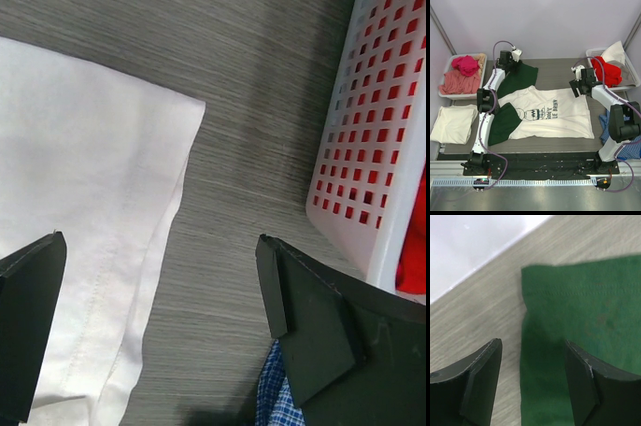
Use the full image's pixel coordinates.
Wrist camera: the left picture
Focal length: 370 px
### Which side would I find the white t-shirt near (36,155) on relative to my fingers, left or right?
It's left for the white t-shirt near (36,155).

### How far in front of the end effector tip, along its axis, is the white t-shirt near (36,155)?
6.9cm from the fingertips.

